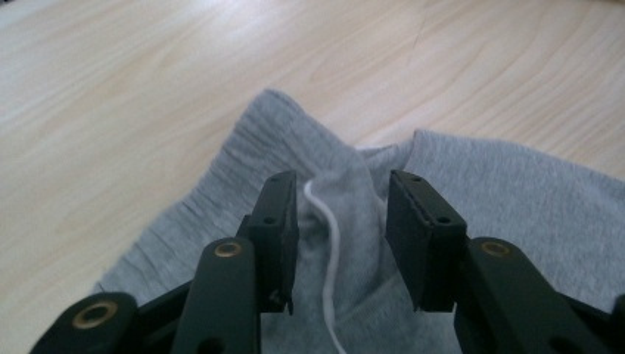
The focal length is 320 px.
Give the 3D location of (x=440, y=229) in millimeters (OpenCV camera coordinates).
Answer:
(29, 12, 73)

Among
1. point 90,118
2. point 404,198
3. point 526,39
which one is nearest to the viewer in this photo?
point 404,198

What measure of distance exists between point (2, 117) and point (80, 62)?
0.06 m

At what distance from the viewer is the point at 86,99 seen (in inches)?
7.73

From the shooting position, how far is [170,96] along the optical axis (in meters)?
0.20

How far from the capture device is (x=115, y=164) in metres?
0.18

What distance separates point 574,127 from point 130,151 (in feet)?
0.87

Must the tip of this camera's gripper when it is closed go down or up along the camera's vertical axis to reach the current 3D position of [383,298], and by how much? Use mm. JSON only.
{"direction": "down", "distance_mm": 44}

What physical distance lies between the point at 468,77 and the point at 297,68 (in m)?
0.11

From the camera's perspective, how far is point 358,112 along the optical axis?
194mm

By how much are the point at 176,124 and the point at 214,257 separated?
14.7cm

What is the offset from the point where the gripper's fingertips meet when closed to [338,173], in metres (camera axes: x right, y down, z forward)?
(0.004, -0.010, 0.056)

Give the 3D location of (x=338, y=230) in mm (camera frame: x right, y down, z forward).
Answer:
(12, 25, 150)

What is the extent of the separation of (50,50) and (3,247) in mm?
127

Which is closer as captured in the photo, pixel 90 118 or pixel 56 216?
pixel 56 216

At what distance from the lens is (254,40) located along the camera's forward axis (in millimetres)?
212

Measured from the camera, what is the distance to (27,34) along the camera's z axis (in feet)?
0.70

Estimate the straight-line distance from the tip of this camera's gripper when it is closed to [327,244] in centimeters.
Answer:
4.9

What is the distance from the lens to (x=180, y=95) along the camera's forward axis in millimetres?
198

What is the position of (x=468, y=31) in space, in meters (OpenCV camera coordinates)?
(0.105, -0.099, 0.216)

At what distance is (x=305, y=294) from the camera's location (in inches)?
5.66

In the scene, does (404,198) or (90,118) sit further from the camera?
(90,118)

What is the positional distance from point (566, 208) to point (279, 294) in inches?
6.61

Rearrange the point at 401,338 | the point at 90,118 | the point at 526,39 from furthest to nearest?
1. the point at 526,39
2. the point at 90,118
3. the point at 401,338

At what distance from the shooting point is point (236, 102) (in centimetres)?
19.6

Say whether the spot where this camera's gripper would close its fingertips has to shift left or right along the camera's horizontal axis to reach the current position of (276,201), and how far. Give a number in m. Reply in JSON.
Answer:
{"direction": "left", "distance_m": 0.019}

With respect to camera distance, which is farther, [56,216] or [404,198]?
[56,216]
